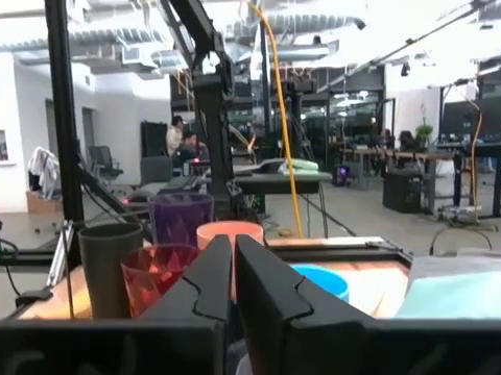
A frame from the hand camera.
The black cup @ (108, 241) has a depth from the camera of 38 centimeters.
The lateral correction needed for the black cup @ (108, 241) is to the left.
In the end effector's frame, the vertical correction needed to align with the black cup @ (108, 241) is 13 centimeters down.
